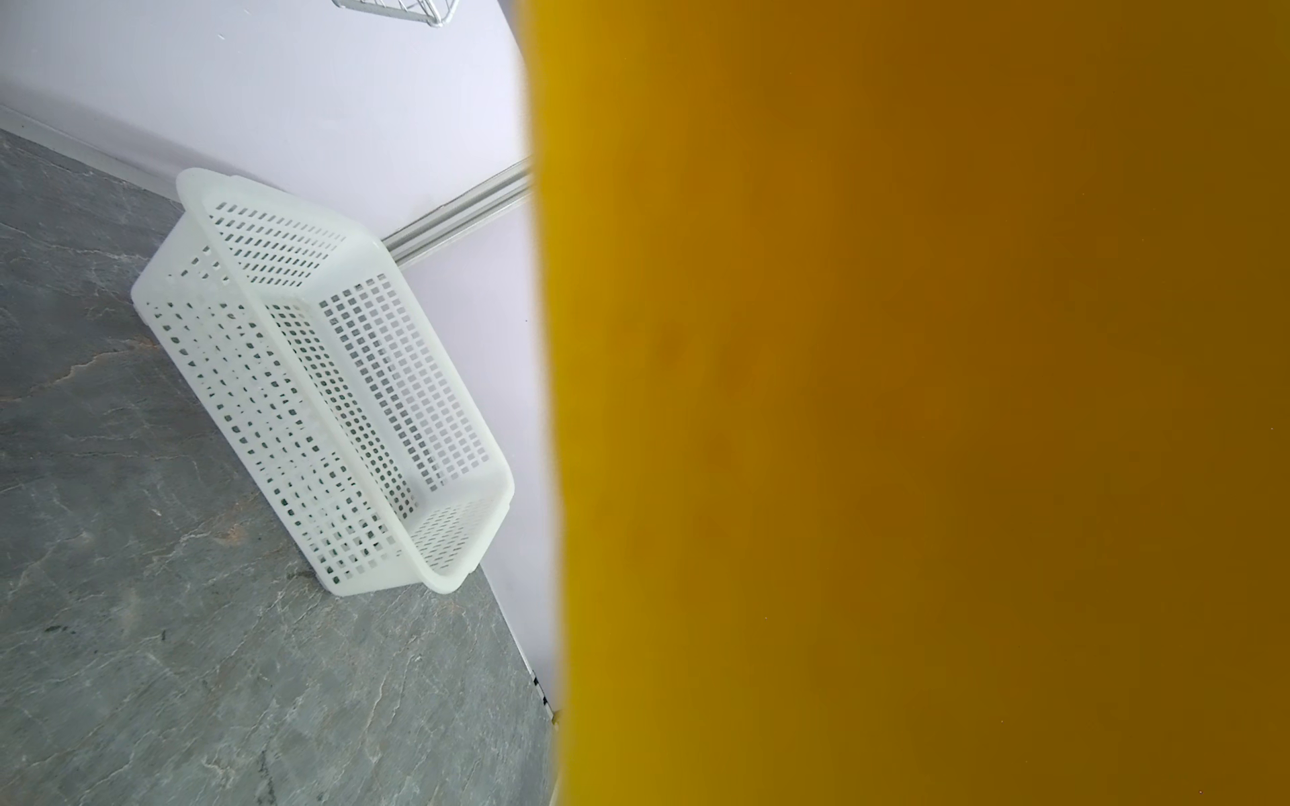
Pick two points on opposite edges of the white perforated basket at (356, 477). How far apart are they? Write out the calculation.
Actual size: about 24.4 cm
Edge pixels: (228, 441), (421, 311)
Size in pixels = sqrt((421 - 228)^2 + (441 - 311)^2) = 233 px
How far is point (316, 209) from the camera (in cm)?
44.4
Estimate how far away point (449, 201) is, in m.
0.701
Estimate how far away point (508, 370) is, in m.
0.721
